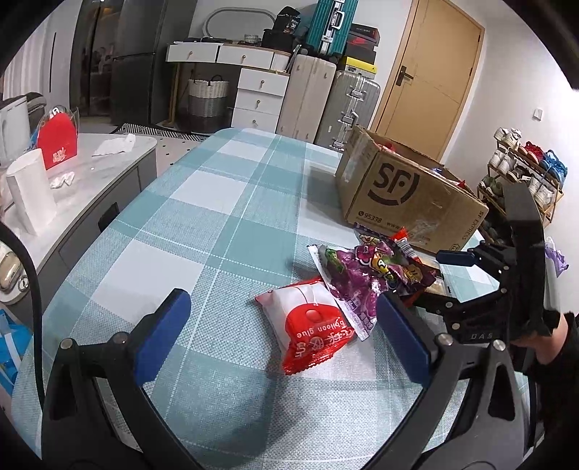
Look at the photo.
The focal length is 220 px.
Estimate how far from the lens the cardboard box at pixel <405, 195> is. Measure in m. Roughly 0.261m
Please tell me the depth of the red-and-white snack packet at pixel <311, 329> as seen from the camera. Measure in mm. Roughly 145mm
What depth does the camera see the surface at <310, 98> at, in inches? Roughly 64.3in
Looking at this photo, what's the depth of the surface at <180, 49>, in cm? Roughly 132.3cm
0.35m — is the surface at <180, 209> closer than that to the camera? Yep
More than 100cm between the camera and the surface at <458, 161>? Yep
